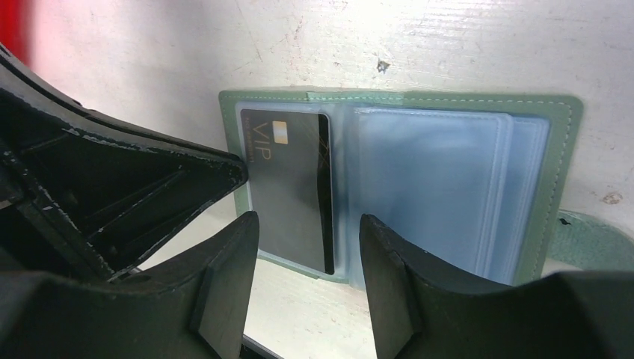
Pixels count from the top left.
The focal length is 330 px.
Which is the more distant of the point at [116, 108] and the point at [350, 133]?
The point at [116, 108]

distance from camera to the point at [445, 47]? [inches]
5 inches

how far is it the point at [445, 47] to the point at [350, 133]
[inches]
2 inches

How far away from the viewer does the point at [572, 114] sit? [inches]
4 inches

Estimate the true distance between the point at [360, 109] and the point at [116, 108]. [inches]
7 inches

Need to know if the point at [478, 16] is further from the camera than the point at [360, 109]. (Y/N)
N

